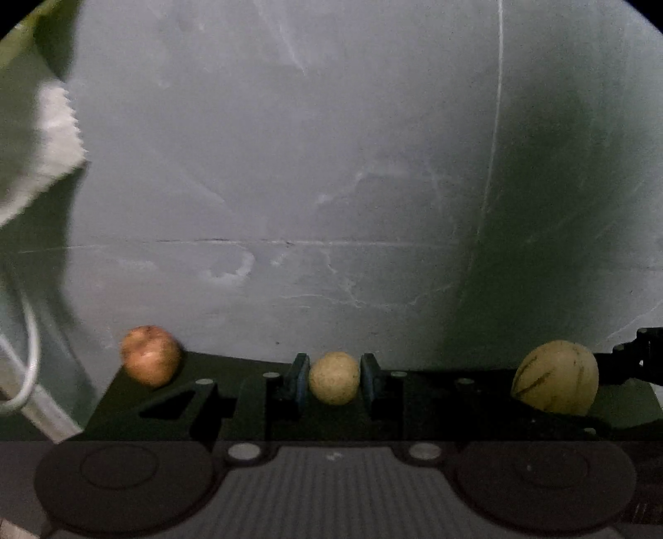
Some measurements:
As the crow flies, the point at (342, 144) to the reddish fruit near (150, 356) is 9.8 inches.
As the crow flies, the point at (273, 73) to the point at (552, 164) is 8.1 inches.
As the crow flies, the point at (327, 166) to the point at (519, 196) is 5.7 inches.
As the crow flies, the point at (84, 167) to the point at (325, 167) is 9.0 inches.
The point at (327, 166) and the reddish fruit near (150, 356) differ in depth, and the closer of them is the point at (327, 166).
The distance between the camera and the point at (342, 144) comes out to 7.3 inches.
